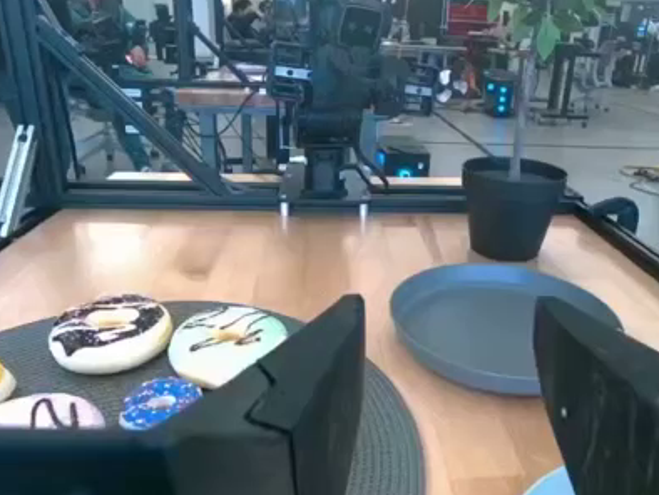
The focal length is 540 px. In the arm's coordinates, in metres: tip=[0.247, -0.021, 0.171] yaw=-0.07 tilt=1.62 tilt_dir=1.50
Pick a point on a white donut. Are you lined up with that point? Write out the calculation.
White donut: pixel (231, 335)
Spot straight below the gripper: below the picture
Offset right in the picture: about -0.121 m
Offset up in the picture: about 0.251 m
Picture right, in the arm's axes = (cos(yaw), sin(yaw)) = (cos(-0.07), sin(-0.07)) = (0.998, -0.070)
Picture up, in the arm's axes = (-sin(yaw), cos(yaw)) = (0.070, 0.998)
Move = offset right * picture right + offset up * picture up = -0.121 * (0.998, -0.070) + 0.251 * (0.070, 0.998) = (-0.103, 0.259) m
Goal = tip + move = (0.247, -0.021) + (-0.103, 0.259) = (0.144, 0.238) m
Length of the move = sqrt((-0.103)^2 + 0.259^2) = 0.279 m
Lined up (within 0.02 m)? 0.279 >= 0.02, so no
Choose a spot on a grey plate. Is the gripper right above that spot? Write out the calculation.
Grey plate: pixel (462, 306)
Spot straight below the gripper: below the picture
Offset right in the picture: about 0.059 m
Offset up in the picture: about 0.361 m
Picture right, in the arm's axes = (cos(yaw), sin(yaw)) = (cos(-0.07), sin(-0.07)) = (0.998, -0.070)
Picture up, in the arm's axes = (-sin(yaw), cos(yaw)) = (0.070, 0.998)
Move = offset right * picture right + offset up * picture up = 0.059 * (0.998, -0.070) + 0.361 * (0.070, 0.998) = (0.084, 0.356) m
Goal = tip + move = (0.247, -0.021) + (0.084, 0.356) = (0.331, 0.335) m
Length of the move = sqrt(0.084^2 + 0.356^2) = 0.366 m
Lined up (within 0.02 m)? 0.366 >= 0.02, so no
